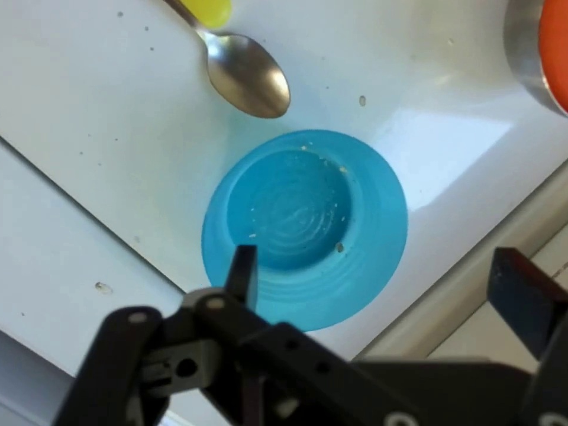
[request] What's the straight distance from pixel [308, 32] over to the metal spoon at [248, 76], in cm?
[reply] 4.8 cm.
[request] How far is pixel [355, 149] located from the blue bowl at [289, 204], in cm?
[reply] 5.7 cm.
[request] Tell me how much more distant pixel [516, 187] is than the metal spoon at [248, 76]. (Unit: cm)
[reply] 9.4 cm.
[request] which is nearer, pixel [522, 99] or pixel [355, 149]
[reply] Pixel [355, 149].
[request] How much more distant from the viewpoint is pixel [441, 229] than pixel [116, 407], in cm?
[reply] 24.2 cm.
